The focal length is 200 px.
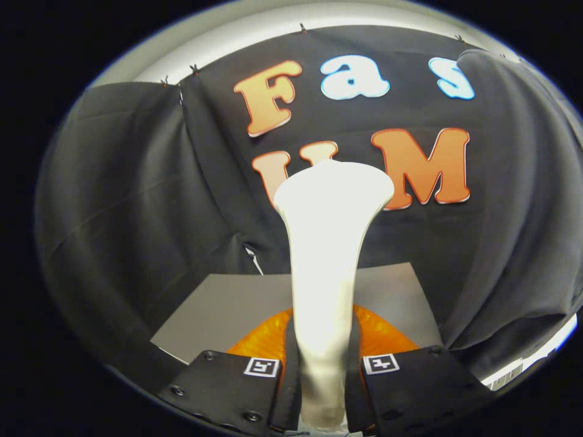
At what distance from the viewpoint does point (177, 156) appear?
756 mm

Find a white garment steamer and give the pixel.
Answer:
(326, 255)

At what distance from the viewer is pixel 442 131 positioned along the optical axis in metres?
0.460

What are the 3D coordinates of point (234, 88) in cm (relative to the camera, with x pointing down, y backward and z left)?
(-66.5, -68.4, 28.5)

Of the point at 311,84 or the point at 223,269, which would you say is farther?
the point at 223,269

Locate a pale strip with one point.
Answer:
(529, 357)

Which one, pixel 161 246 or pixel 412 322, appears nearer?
pixel 412 322

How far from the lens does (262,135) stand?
2.483ft

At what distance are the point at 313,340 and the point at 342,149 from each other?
69.7cm

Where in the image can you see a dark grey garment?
(529, 230)

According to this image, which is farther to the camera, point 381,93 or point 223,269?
point 223,269

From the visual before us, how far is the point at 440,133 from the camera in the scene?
0.466 m

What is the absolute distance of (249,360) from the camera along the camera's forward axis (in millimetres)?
63

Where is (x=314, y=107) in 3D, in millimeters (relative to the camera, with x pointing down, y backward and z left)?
(-476, -632, -69)

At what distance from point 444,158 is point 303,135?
0.518m

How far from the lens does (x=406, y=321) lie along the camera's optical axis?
23.0 centimetres

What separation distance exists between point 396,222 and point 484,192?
0.385 metres

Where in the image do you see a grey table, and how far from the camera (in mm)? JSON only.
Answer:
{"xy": [232, 310], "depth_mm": 375}

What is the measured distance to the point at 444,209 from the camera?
0.554 m

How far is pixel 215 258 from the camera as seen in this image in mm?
890

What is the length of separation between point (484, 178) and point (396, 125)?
0.390 m
